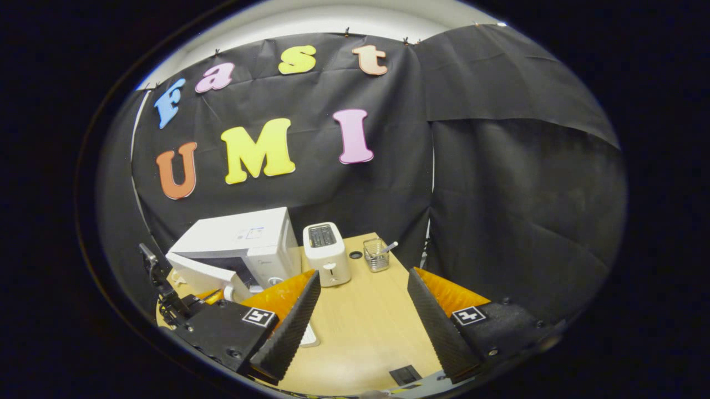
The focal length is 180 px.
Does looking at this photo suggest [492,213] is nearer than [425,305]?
No

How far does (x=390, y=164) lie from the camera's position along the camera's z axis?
0.91 metres

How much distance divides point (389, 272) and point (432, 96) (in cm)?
99.4

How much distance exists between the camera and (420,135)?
859mm

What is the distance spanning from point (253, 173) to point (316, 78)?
63.8 cm

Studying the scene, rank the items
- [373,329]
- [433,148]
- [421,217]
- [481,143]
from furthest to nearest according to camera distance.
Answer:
[421,217] > [433,148] > [481,143] > [373,329]

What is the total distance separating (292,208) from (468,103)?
3.277 ft

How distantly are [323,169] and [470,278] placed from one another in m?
1.03

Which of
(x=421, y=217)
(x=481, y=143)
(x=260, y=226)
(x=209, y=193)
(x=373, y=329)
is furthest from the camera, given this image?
(x=421, y=217)

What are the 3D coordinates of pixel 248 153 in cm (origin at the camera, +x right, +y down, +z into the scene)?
(-52.6, -27.9, 68.7)

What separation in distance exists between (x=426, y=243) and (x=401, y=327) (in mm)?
888

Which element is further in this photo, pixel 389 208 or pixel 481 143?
pixel 389 208

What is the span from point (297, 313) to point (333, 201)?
80.1 centimetres

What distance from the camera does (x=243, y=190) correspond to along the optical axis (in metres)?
0.72

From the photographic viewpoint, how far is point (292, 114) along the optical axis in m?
0.71

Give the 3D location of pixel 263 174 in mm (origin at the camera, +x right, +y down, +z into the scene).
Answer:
(-451, -161, 739)

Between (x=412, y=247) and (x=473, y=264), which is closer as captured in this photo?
(x=473, y=264)

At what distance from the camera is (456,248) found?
2.814 feet

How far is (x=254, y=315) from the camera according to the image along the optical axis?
61 mm

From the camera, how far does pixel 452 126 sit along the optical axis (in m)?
0.68

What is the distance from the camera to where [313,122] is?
0.75 m

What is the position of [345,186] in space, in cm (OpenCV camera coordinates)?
(-6.6, -10.4, 87.3)

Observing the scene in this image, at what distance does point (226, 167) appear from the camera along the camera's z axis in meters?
0.65
